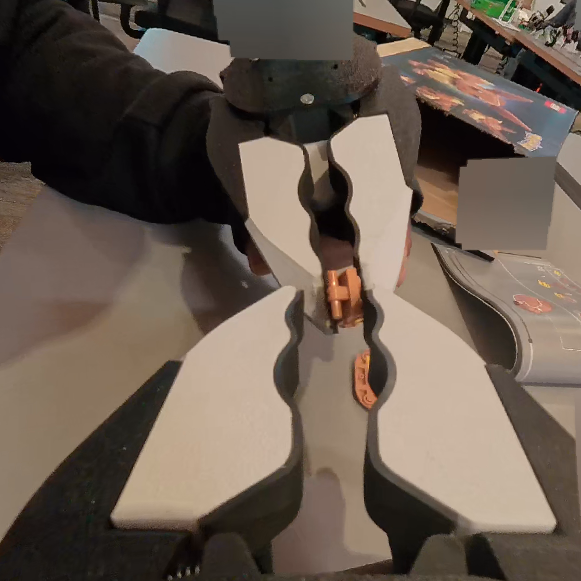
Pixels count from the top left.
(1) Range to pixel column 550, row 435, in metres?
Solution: 0.071 meters
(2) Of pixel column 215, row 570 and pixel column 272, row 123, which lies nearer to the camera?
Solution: Pixel column 215, row 570
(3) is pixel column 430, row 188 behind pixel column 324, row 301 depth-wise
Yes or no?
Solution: Yes
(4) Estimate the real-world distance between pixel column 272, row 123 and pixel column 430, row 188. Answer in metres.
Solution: 0.315 meters
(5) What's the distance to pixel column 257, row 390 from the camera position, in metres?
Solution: 0.086 meters
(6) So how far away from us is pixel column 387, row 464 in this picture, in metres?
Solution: 0.068 meters
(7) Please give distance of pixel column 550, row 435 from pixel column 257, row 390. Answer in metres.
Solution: 0.057 meters
